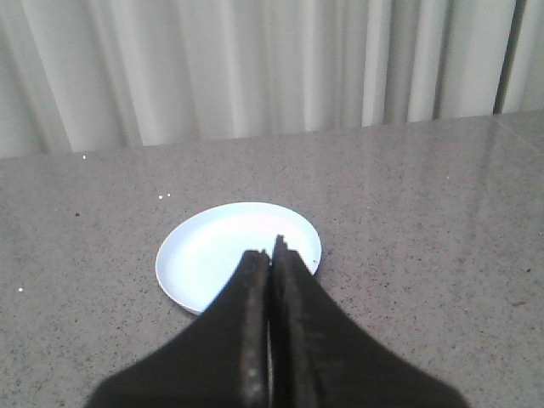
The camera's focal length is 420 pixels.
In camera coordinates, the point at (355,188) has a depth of 59.1 cm.
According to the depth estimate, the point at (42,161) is 73.6 cm from the camera.
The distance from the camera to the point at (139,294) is 45.1 cm.
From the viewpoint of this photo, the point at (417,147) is 68.0 cm away.
